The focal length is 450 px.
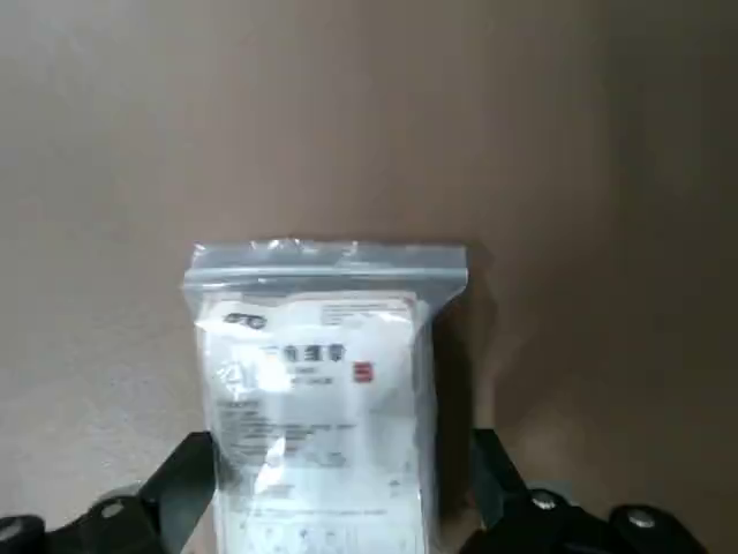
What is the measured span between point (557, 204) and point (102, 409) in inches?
6.82

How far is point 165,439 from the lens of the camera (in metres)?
0.157

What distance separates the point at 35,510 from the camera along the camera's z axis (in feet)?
0.520

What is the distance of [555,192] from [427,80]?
57mm

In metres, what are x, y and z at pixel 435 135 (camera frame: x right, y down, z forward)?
(0.022, -0.048, 0.150)

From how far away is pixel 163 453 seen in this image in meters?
0.157

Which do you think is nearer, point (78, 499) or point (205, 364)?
point (205, 364)

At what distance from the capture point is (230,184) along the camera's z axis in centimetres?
15.1

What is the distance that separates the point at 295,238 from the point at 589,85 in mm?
111

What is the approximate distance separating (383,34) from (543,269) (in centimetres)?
9.6

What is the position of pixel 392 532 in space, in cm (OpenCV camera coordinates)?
(0.7, 7.5, 13.2)

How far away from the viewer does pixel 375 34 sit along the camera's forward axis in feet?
0.486

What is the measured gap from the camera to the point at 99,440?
15.7 cm

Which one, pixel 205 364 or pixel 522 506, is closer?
pixel 522 506

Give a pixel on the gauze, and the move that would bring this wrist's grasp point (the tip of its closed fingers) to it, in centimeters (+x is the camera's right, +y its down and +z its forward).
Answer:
[318,398], offset (-0.6, -2.0, -2.6)

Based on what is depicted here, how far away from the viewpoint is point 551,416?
0.508ft

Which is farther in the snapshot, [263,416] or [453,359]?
[453,359]

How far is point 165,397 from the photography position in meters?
0.156
